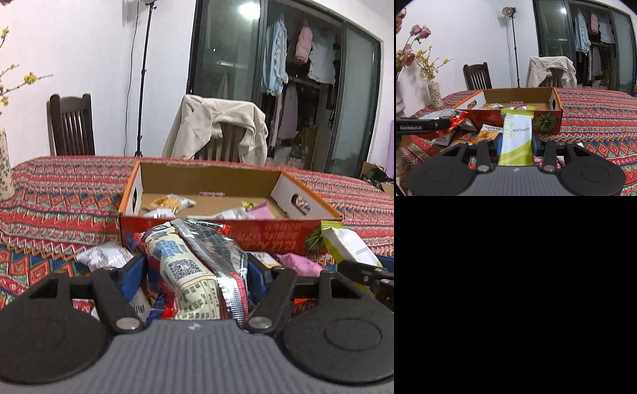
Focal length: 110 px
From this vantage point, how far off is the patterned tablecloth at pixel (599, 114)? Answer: 13.1 in
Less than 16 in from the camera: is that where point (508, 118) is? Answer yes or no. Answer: yes
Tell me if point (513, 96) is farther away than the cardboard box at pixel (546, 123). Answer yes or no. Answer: yes
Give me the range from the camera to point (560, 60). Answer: 42.7 in
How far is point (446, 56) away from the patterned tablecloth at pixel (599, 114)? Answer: 41.7 in
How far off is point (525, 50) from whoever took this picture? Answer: 69.2 in
